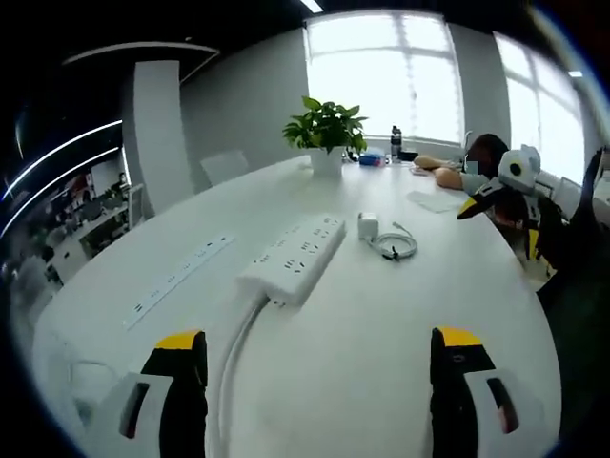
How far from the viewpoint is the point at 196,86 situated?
221.4 centimetres

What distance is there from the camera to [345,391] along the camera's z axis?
13.2 centimetres

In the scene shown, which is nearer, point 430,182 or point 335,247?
point 335,247

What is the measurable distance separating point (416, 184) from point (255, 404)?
0.738m

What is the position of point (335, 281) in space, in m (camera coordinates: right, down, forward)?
(0.029, 0.054, 0.258)

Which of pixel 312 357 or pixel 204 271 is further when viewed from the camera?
pixel 204 271

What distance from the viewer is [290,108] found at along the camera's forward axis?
2.023 m

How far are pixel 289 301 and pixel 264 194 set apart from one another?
522mm

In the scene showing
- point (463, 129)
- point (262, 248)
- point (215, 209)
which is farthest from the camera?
point (463, 129)

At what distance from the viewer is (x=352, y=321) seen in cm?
19.9

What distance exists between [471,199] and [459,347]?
30.2cm

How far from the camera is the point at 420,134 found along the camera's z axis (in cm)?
169.8

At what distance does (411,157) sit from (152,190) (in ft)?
8.902

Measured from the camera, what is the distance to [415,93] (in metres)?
1.484

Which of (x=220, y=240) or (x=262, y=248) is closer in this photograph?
(x=262, y=248)

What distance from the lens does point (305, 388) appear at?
0.452ft

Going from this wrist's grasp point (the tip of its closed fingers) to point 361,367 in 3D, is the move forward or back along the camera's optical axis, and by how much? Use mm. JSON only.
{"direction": "forward", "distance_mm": 26}

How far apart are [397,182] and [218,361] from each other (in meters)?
0.721

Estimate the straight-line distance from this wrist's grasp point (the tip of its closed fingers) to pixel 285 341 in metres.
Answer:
0.083

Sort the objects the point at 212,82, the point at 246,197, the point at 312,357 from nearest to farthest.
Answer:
1. the point at 312,357
2. the point at 246,197
3. the point at 212,82

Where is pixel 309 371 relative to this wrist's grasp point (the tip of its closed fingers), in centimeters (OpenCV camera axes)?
(-0.1, 6.6, 2.9)

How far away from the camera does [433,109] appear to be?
58.88 inches

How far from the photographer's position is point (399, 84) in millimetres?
1491

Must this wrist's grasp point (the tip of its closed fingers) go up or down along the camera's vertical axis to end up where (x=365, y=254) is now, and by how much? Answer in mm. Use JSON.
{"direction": "up", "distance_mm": 29}

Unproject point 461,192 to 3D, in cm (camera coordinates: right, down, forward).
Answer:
(52.2, -17.0, 55.5)

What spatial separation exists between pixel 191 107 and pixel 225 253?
3707 millimetres

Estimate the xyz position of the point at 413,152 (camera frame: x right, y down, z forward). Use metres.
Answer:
(0.716, -0.635, 1.223)
